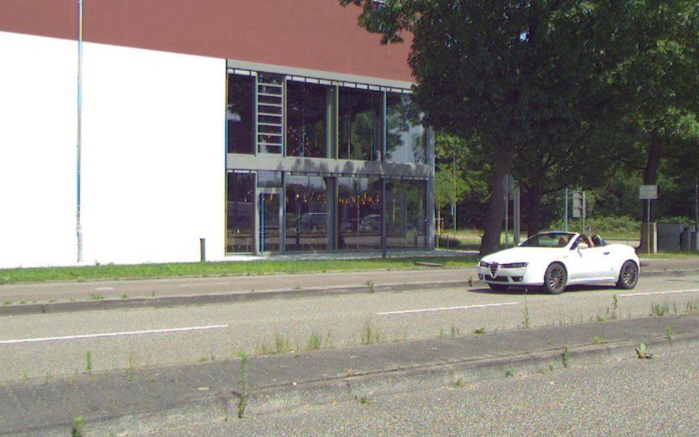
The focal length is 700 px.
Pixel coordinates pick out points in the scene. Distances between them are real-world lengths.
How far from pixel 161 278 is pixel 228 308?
13.8 feet

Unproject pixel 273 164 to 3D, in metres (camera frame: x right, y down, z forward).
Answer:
(-3.00, -2.04, 27.48)

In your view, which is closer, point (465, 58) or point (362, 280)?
point (362, 280)

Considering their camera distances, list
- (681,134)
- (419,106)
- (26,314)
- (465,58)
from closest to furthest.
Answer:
1. (26,314)
2. (465,58)
3. (419,106)
4. (681,134)

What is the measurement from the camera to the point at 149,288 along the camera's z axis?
533 inches

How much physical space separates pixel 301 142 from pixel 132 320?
963 inches

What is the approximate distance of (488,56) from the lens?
21.6 metres

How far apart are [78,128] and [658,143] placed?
105 feet

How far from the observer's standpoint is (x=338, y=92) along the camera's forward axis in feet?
109

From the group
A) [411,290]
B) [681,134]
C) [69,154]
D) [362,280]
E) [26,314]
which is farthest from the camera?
[681,134]

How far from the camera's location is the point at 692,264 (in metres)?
23.1

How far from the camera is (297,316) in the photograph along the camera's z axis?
10.4 m

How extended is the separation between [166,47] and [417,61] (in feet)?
30.1

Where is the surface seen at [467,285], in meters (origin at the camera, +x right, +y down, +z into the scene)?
(2.65, 1.46, 16.04)

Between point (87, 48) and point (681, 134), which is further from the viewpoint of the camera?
point (681, 134)

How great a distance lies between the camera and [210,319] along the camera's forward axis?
32.7ft

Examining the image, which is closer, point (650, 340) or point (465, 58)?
point (650, 340)

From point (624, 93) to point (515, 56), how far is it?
3.88 m

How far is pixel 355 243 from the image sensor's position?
97.4 ft

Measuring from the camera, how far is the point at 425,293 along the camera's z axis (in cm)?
1422

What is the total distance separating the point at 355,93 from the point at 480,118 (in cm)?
1074

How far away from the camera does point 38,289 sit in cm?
1308

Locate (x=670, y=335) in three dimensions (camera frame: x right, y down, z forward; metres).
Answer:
(3.38, 1.19, 7.61)
